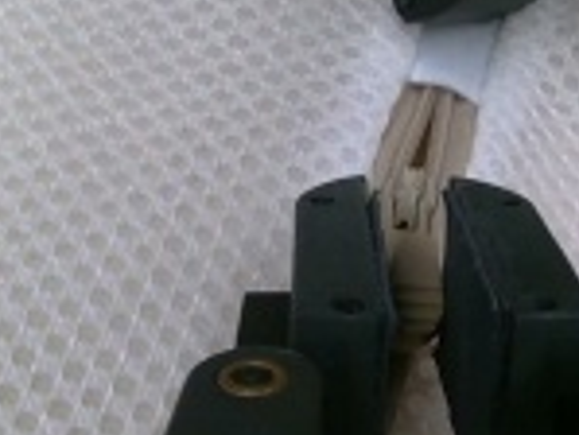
Query: Is the surface at (573, 301) more than 10 cm from where the picture was taken?
A) No B) Yes
Result: A
Query: The surface at (514, 157) or the surface at (351, 192), farther from camera?
A) the surface at (351, 192) B) the surface at (514, 157)
Result: B
Query: Compute the depth of the surface at (13, 433) in camera coordinates.
A) 10.7 cm B) 16.6 cm
Result: A
Query: Tell me how far it is between the surface at (17, 126) and the surface at (13, 433).
A) 4.4 cm B) 2.0 cm
Result: A
Query: What's the range from the camera to the surface at (180, 254)?
A) 11.8 cm B) 22.7 cm
Result: A
Query: Depth estimate for the surface at (219, 95), please.
A) 12.8 cm B) 8.5 cm
Result: A
